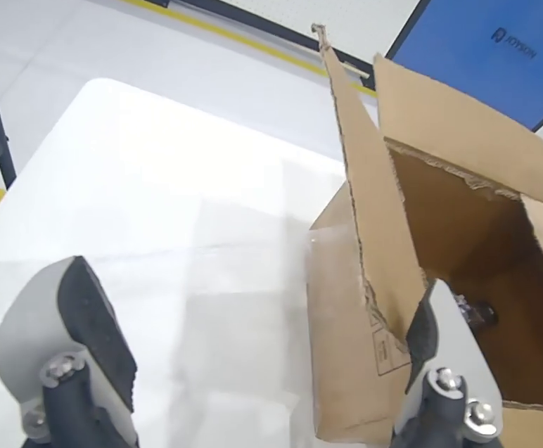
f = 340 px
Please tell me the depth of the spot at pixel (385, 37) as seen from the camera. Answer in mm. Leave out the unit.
2292
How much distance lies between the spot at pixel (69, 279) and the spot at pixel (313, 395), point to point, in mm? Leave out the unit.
282
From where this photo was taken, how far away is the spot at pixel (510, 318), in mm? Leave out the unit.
389
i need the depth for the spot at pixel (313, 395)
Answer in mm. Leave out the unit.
308
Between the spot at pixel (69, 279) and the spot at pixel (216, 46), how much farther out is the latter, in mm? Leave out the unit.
1954
